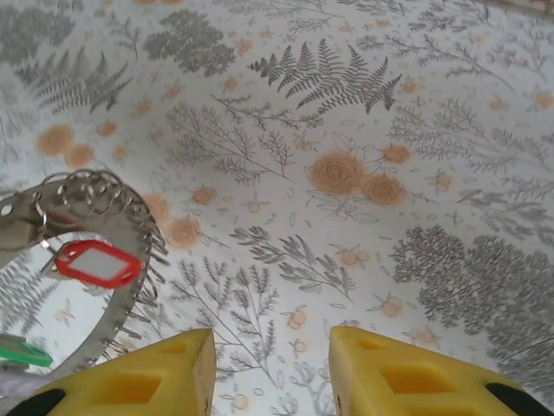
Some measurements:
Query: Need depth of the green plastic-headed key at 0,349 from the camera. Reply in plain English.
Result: Around 13.8 cm.
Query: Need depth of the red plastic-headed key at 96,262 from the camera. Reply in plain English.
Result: Around 17.1 cm.
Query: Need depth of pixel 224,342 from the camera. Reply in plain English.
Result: Around 27.7 cm.
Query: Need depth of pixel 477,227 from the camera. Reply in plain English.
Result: Around 29.8 cm.
